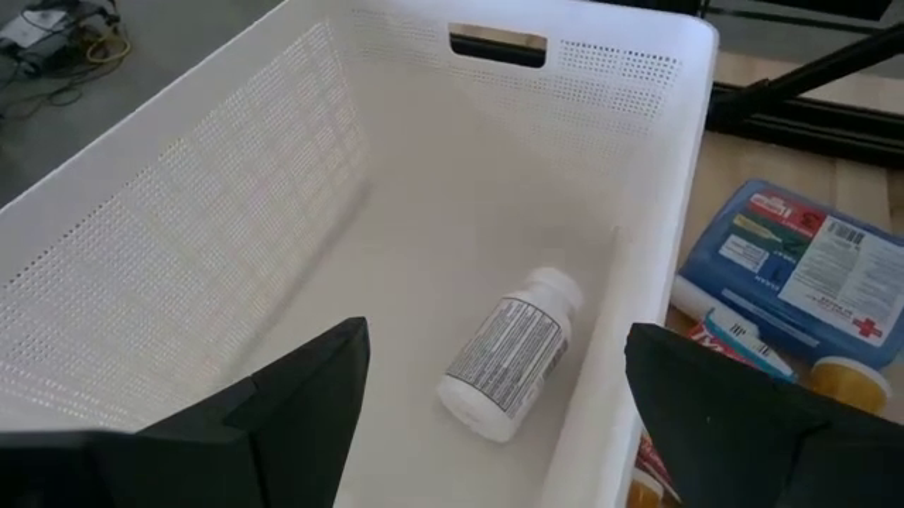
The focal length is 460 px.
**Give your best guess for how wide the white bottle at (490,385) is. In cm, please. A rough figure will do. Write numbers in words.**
six centimetres

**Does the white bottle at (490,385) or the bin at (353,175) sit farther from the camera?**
the bin

